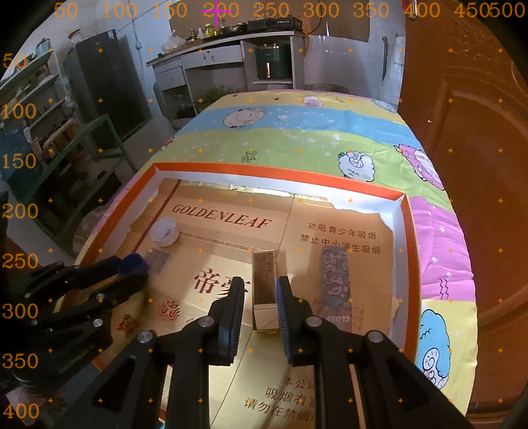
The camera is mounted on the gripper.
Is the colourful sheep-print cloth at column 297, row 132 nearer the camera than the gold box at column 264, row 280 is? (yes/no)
No.

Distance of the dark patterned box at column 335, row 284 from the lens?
12.9 cm.

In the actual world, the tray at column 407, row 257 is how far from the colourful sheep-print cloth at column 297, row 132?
25.4 cm.

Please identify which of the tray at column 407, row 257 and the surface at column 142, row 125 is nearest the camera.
The tray at column 407, row 257.

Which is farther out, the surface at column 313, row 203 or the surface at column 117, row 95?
The surface at column 117, row 95.

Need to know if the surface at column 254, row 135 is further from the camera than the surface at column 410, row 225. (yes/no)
Yes.

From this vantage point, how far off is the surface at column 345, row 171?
23.0 cm.

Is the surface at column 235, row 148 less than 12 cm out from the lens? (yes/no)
No.

